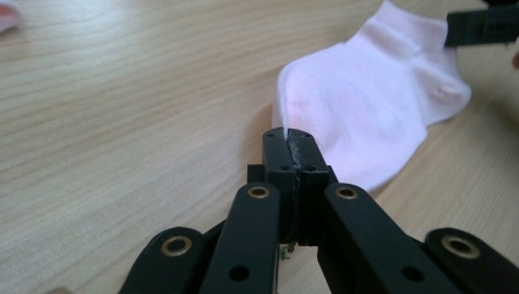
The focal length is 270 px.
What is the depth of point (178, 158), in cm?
11.9
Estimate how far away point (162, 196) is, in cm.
10.9
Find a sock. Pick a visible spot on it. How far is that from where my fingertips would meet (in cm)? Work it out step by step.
Where the fingertips would meet: at (282, 164), depth ≈ 11.4 cm
Sock: at (366, 91), depth ≈ 16.6 cm
Ahead = object depth - fingertip depth = 16.6 - 11.4 = 5.2 cm
Right of the fingertips ≈ 5.7 cm
Down from the fingertips ≈ -4.3 cm
Straight-line distance = √(ahead² + right² + down²) = √(5.2² + 5.7² + (-4.3)²) = 8.8 cm
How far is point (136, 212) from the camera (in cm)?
10.3
